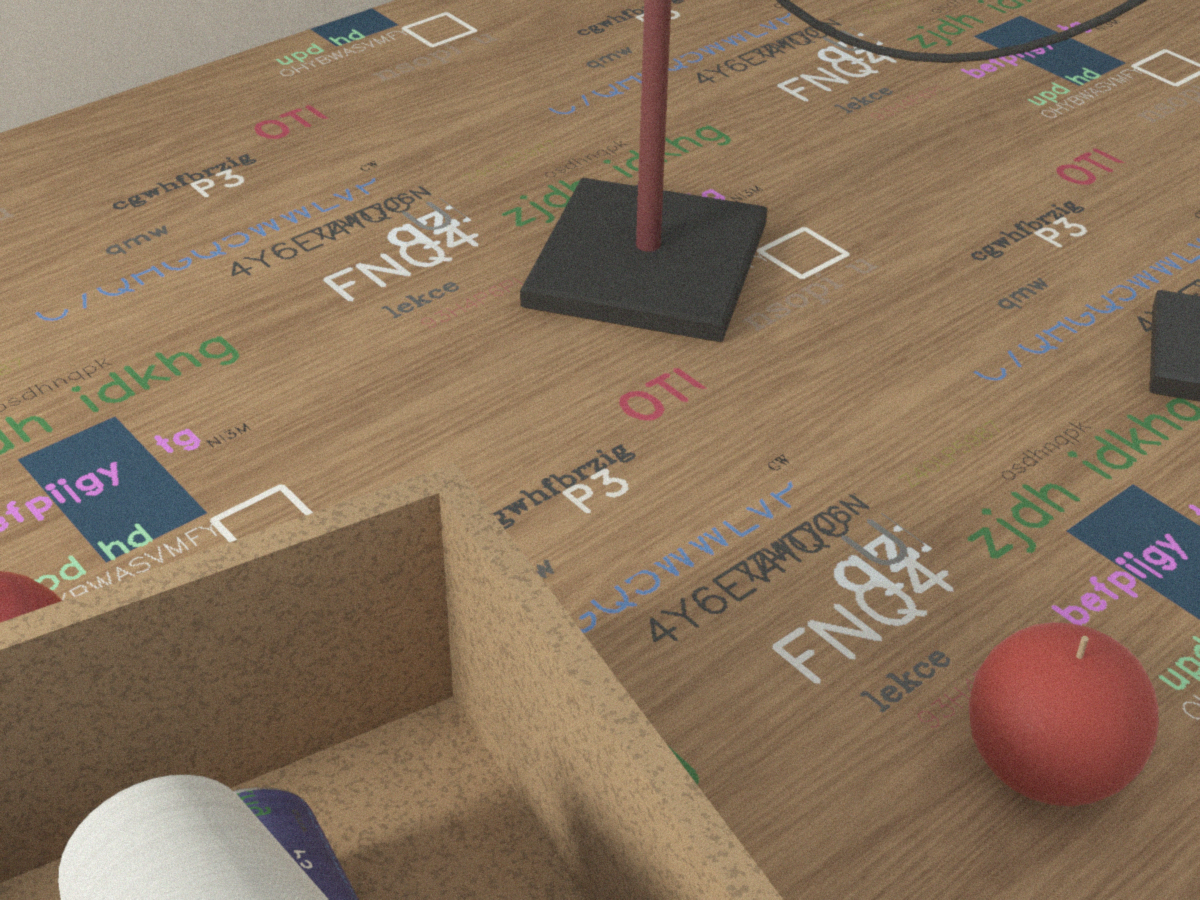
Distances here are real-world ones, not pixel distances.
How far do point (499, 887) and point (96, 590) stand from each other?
188mm

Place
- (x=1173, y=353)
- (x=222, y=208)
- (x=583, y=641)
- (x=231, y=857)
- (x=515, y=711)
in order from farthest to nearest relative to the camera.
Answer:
(x=222, y=208) → (x=1173, y=353) → (x=515, y=711) → (x=583, y=641) → (x=231, y=857)

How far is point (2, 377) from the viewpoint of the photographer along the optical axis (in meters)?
0.857

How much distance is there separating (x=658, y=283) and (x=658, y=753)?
425mm

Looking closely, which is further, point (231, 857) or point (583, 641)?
point (583, 641)

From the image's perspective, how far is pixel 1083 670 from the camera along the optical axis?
0.624 meters

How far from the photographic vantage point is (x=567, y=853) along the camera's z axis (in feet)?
2.029

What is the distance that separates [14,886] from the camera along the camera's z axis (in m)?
0.619

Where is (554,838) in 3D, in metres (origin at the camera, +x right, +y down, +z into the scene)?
(-0.017, 0.149, 0.627)

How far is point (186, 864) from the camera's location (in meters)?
0.467

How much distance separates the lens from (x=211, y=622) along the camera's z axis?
0.596 m

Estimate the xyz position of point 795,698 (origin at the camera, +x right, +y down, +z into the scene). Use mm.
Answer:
(84, 106, 699)

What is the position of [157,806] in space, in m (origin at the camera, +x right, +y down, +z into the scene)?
(-0.134, 0.108, 0.495)

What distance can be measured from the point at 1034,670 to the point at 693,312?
12.72 inches

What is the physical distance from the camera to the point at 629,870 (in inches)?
22.05

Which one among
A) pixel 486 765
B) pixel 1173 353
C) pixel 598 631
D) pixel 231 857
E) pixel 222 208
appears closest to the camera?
pixel 231 857

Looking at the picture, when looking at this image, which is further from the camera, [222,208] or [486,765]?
[222,208]

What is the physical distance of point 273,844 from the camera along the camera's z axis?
49.5cm

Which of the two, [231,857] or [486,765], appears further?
[486,765]

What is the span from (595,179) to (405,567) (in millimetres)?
418

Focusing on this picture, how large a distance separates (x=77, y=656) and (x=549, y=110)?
60.5cm

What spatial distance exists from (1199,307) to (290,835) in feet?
1.919

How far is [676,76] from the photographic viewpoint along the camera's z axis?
1.115 m
